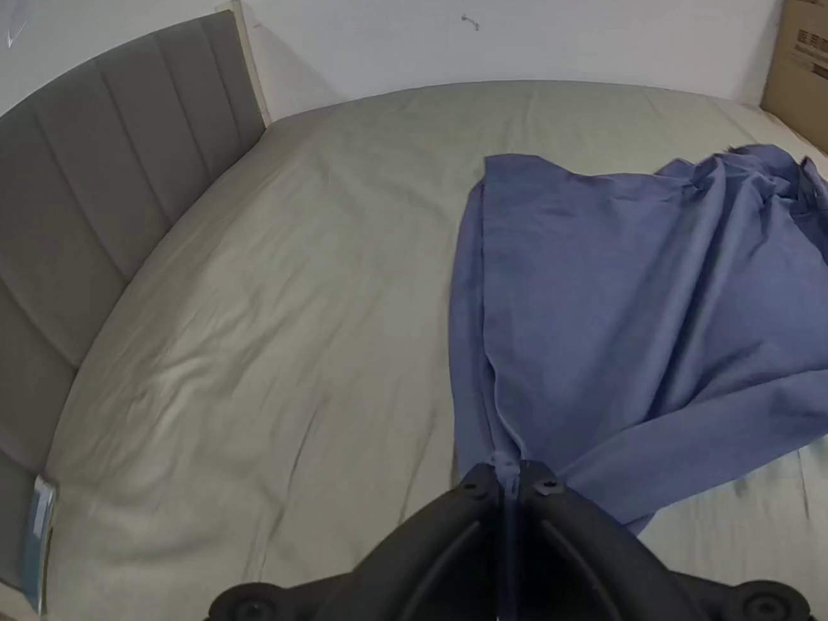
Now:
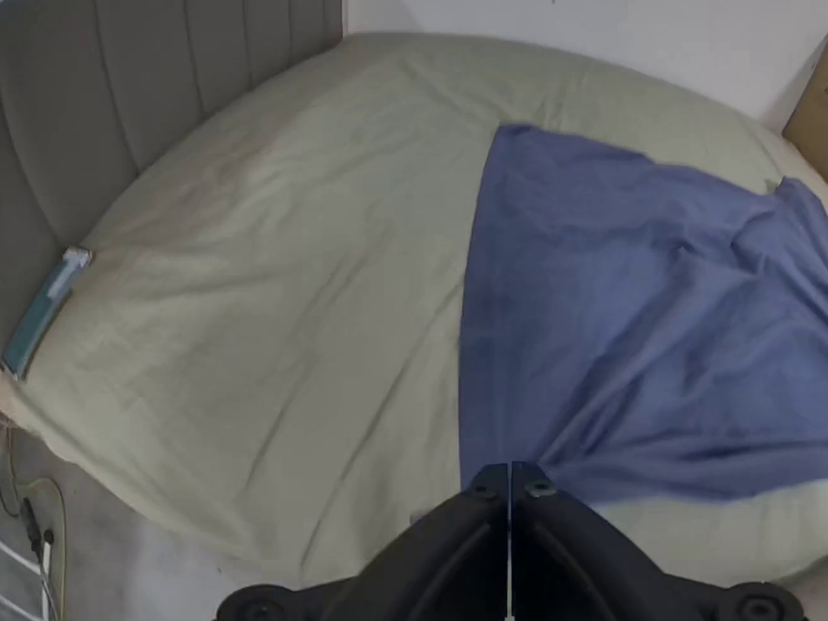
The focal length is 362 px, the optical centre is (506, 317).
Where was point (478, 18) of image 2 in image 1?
[400, 70]
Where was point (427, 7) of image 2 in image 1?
[343, 72]
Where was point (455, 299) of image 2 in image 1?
hidden
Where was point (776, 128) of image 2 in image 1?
[752, 103]
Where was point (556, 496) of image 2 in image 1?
on the gripper
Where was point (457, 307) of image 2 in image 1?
hidden
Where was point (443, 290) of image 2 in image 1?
hidden
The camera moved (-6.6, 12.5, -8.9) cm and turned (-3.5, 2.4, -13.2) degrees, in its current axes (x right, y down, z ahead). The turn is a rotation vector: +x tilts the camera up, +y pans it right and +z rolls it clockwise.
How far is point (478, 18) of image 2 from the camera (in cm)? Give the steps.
In image 1: (400, 70)
Lens distortion: too large to triangulate
Depth by eye: about 80.2 cm
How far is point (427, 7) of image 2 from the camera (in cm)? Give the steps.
In image 1: (343, 72)
Lens distortion: too large to triangulate
Depth by eye: about 77.0 cm
